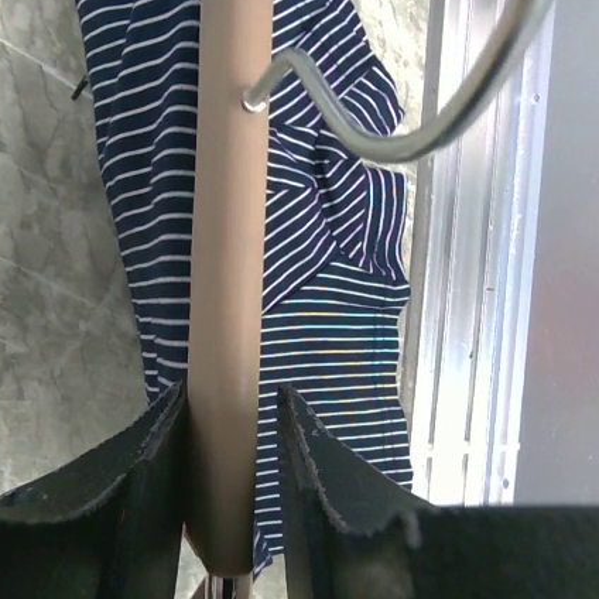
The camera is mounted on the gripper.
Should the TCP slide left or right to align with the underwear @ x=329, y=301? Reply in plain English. Right, no doubt.
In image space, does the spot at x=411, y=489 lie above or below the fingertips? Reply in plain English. In the image, the spot at x=411, y=489 is below the fingertips.
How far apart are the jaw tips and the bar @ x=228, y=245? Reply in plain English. The gap is 43 mm.
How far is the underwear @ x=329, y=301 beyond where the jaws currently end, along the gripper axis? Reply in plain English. Around 108 mm forward.
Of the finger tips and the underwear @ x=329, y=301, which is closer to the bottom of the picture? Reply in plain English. The finger tips are nearer the bottom of the picture than the underwear @ x=329, y=301.
